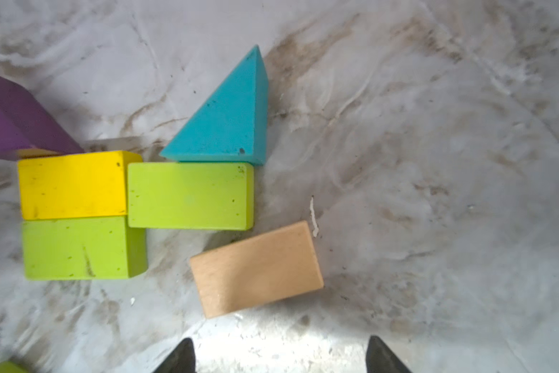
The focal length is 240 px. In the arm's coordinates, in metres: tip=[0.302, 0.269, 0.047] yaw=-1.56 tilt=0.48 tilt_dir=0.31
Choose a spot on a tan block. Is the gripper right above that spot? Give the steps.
Tan block: pixel (263, 269)
Spot straight below the gripper: (291, 317)
Error right in the image ≈ -0.011 m
Error up in the image ≈ 0.026 m
Image right, in the arm's axes = (cos(yaw), sin(yaw)) = (cos(-1.56), sin(-1.56)) = (0.011, -1.000)
Image up, in the arm's axes = (-sin(yaw), cos(yaw)) = (1.000, 0.011)
Move = error right · image right + error up · image up = -0.011 · (0.011, -1.000) + 0.026 · (1.000, 0.011) = (0.026, 0.011) m
New position = tip + move = (0.302, 0.269) + (0.026, 0.011) = (0.328, 0.280) m
Length of the move = √(0.026² + 0.011²) = 0.028 m
Lined up (within 0.02 m)? 0.028 ≥ 0.02, so no
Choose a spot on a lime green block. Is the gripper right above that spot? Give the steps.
Lime green block: pixel (72, 248)
Spot straight below the gripper: (291, 317)
Error right in the image ≈ -0.109 m
Error up in the image ≈ 0.033 m
Image right, in the arm's axes = (cos(yaw), sin(yaw)) = (cos(-1.56), sin(-1.56)) = (0.011, -1.000)
Image up, in the arm's axes = (-sin(yaw), cos(yaw)) = (1.000, 0.011)
Move = error right · image right + error up · image up = -0.109 · (0.011, -1.000) + 0.033 · (1.000, 0.011) = (0.032, 0.109) m
New position = tip + move = (0.302, 0.269) + (0.032, 0.109) = (0.334, 0.378) m
Length of the move = √(0.032² + 0.109²) = 0.114 m
Lined up (within 0.02 m)? 0.114 ≥ 0.02, so no
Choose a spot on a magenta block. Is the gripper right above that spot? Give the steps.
Magenta block: pixel (5, 127)
Spot straight below the gripper: (291, 317)
Error right in the image ≈ -0.124 m
Error up in the image ≈ 0.085 m
Image right, in the arm's axes = (cos(yaw), sin(yaw)) = (cos(-1.56), sin(-1.56)) = (0.011, -1.000)
Image up, in the arm's axes = (-sin(yaw), cos(yaw)) = (1.000, 0.011)
Move = error right · image right + error up · image up = -0.124 · (0.011, -1.000) + 0.085 · (1.000, 0.011) = (0.084, 0.125) m
New position = tip + move = (0.302, 0.269) + (0.084, 0.125) = (0.386, 0.394) m
Length of the move = √(0.084² + 0.125²) = 0.151 m
Lined up (within 0.02 m)? 0.151 ≥ 0.02, so no
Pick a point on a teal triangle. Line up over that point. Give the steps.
Teal triangle: pixel (223, 133)
Spot straight below the gripper: (291, 317)
Error right in the image ≈ -0.024 m
Error up in the image ≈ 0.080 m
Image right, in the arm's axes = (cos(yaw), sin(yaw)) = (cos(-1.56), sin(-1.56)) = (0.011, -1.000)
Image up, in the arm's axes = (-sin(yaw), cos(yaw)) = (1.000, 0.011)
Move = error right · image right + error up · image up = -0.024 · (0.011, -1.000) + 0.080 · (1.000, 0.011) = (0.080, 0.025) m
New position = tip + move = (0.302, 0.269) + (0.080, 0.025) = (0.382, 0.294) m
Length of the move = √(0.080² + 0.025²) = 0.084 m
Lined up to begin with (within 0.02 m)? 0.084 ≥ 0.02, so no
